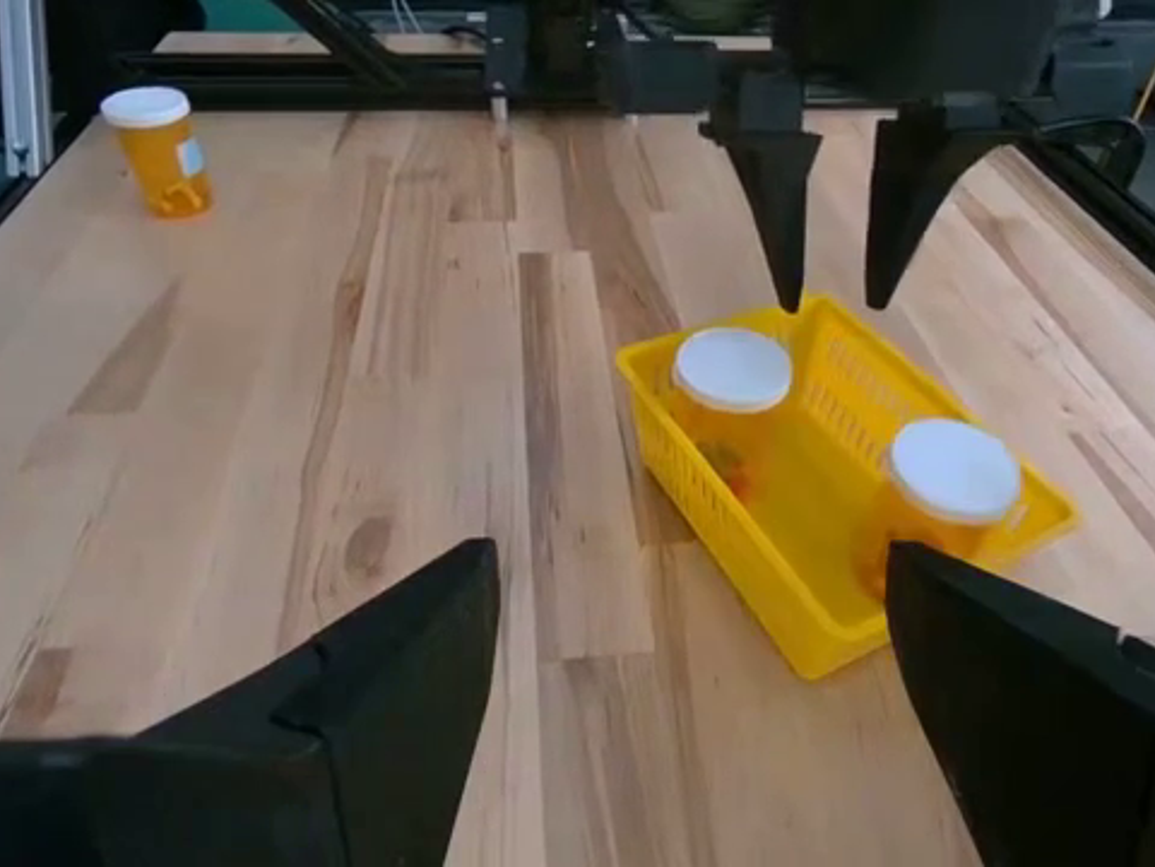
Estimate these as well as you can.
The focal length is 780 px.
Side to side, the width of the white cap at [956, 470] is about 4.4 centimeters.
The range from the camera to the yellow basket is 26.0 centimeters.
In camera coordinates, the white cap at [956, 470] has a depth of 26.7 centimeters.
